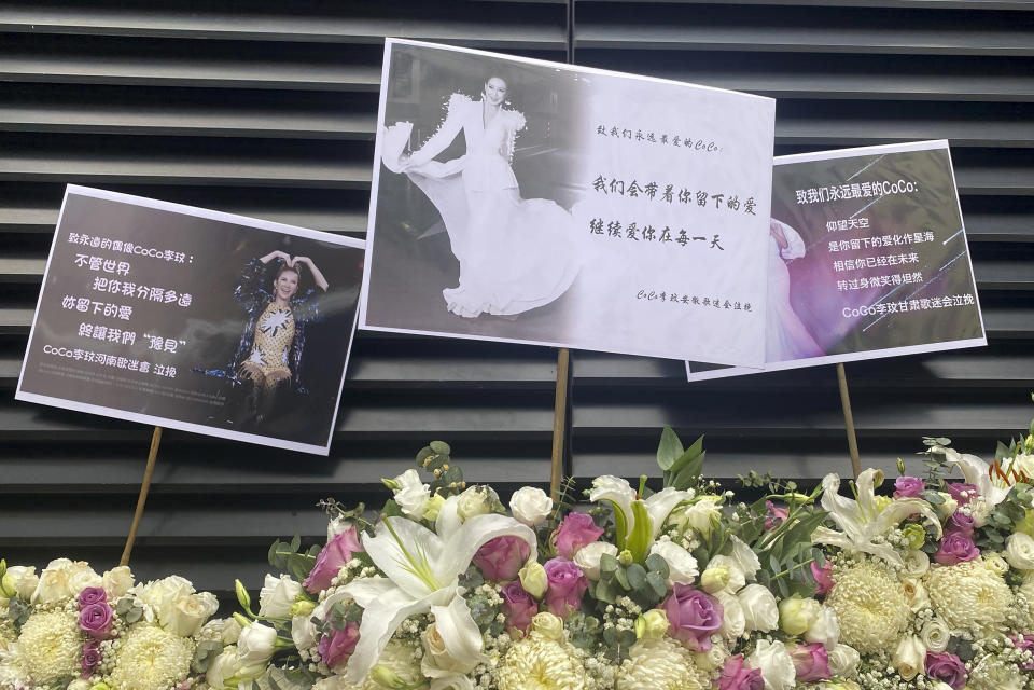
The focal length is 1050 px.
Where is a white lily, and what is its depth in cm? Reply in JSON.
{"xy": [866, 516], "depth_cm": 111.4}
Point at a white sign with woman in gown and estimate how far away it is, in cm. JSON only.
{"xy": [567, 207], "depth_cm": 115.1}
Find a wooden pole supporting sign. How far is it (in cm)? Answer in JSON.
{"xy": [142, 495], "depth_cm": 133.6}
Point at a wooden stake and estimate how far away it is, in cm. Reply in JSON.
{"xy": [559, 422], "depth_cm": 116.9}
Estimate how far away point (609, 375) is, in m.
1.46
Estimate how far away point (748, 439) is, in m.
1.48
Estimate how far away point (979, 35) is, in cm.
155.3
